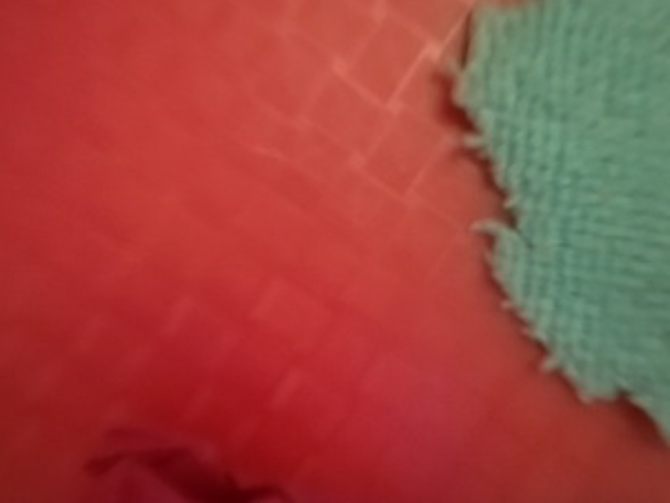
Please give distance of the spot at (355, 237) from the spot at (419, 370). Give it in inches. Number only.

0.7

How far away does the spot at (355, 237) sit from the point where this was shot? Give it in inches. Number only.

3.6

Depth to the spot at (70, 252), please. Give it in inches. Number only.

3.6

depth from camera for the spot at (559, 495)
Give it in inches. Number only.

3.7

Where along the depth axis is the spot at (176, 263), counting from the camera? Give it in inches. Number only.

3.6

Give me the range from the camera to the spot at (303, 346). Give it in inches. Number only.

3.6

